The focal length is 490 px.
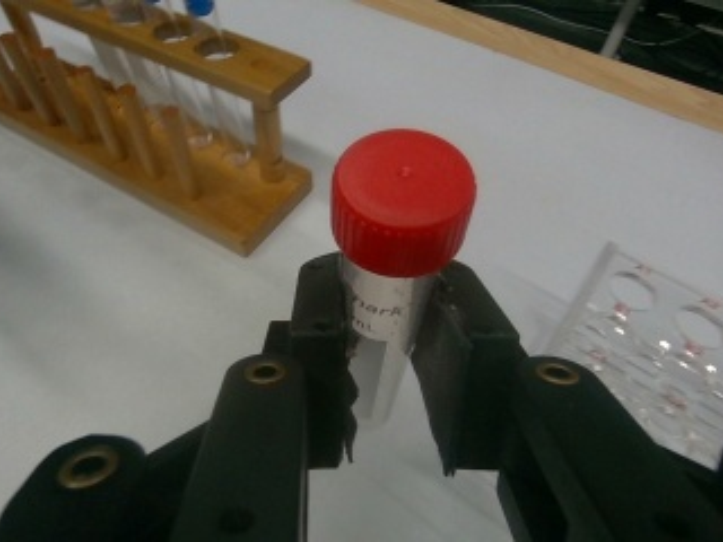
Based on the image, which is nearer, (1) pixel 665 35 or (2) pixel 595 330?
(2) pixel 595 330

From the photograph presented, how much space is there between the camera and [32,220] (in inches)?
10.80

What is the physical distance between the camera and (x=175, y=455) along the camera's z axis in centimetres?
6.4

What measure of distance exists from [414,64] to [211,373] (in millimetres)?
303

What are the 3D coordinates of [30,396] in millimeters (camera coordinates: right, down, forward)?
(-149, 56, 211)

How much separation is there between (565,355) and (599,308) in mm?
26

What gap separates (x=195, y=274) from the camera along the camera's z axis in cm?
26.0

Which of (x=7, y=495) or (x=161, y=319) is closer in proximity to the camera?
(x=7, y=495)

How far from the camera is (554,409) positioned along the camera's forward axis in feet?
0.211

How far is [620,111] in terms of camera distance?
1.244 ft

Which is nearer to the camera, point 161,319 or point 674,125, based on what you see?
point 161,319

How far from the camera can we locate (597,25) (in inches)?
69.47

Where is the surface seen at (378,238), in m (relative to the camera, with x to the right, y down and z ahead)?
(0.002, -0.004, 0.063)

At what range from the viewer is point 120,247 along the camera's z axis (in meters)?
0.267

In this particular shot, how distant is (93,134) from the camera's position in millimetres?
301

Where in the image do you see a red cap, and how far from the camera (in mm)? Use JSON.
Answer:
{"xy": [403, 204], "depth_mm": 63}

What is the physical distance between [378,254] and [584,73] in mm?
466

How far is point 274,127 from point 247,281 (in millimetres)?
82
